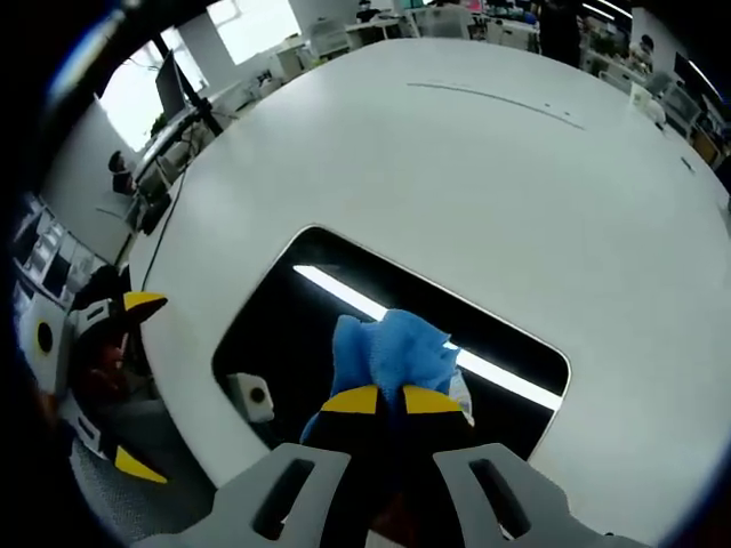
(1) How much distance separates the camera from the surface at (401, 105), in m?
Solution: 0.273
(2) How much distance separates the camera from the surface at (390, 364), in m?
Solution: 0.107
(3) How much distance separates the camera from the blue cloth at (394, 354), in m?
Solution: 0.109
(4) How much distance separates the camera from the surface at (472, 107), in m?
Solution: 0.244
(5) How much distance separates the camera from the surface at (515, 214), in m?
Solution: 0.165
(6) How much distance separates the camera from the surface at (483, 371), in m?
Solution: 0.121
